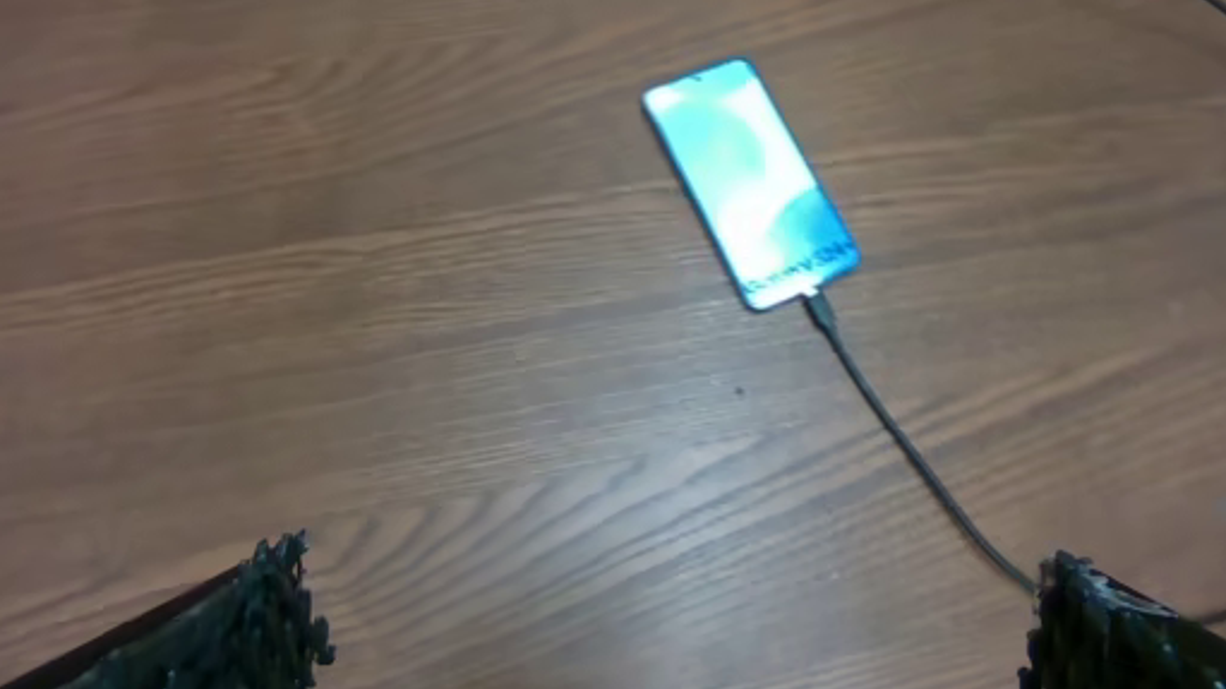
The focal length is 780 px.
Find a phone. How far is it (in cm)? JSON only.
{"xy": [783, 238], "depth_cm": 46.2}
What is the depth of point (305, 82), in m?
0.477
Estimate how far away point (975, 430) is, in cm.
44.3
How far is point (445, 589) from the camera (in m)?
0.394
